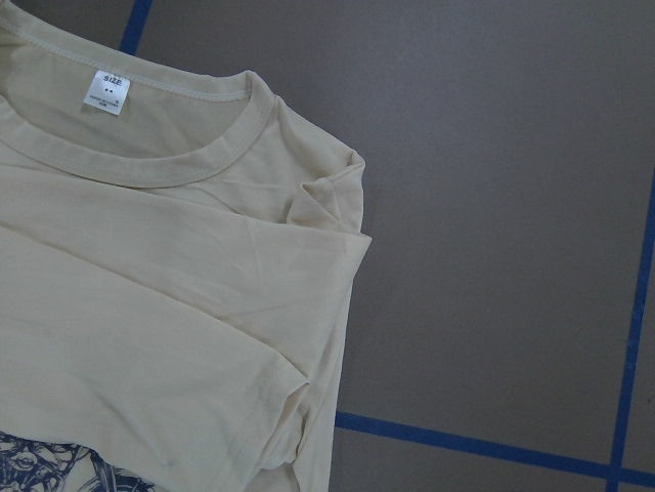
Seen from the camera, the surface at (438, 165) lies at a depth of 33.7 cm.
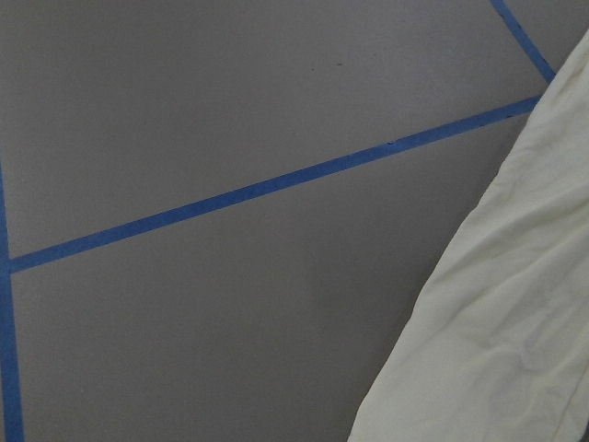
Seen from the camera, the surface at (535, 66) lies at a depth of 32.0 cm.
